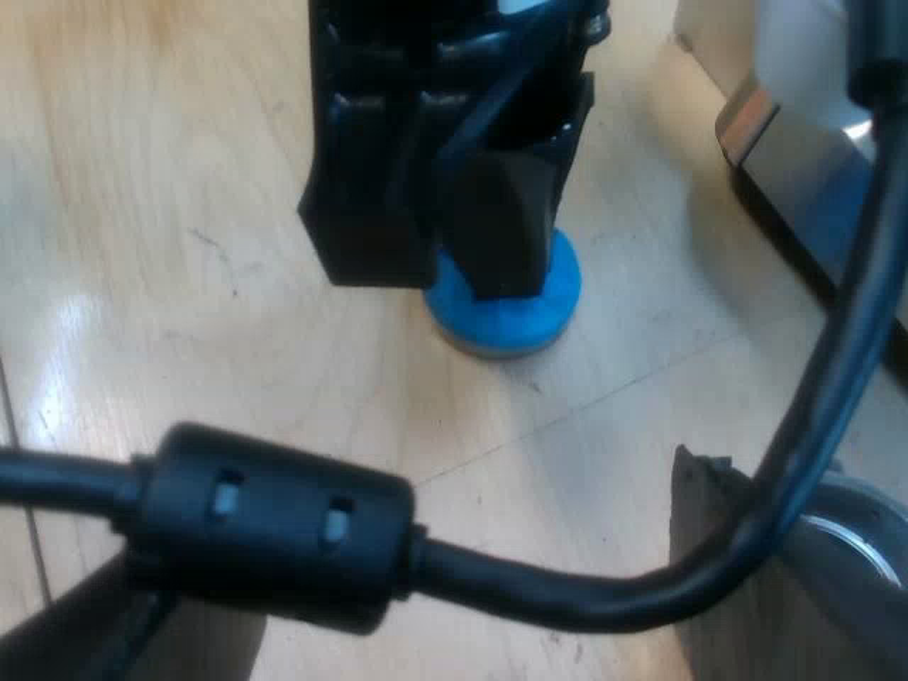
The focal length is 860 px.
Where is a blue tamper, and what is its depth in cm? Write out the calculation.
Location: (508, 307)
Endpoints: (432, 313), (580, 284)
Size in pixels = √((580 − 432)² + (313 − 284)²) = 151 px
True size ≈ 4.7 cm
Distance = focal length × true size ÷ size in pixels = 860 × 4.7 ÷ 151 = 26.8 cm
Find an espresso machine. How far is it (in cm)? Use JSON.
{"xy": [810, 197], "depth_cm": 26.3}
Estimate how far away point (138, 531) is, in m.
0.080
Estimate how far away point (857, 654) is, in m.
0.075
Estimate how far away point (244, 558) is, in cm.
7.9
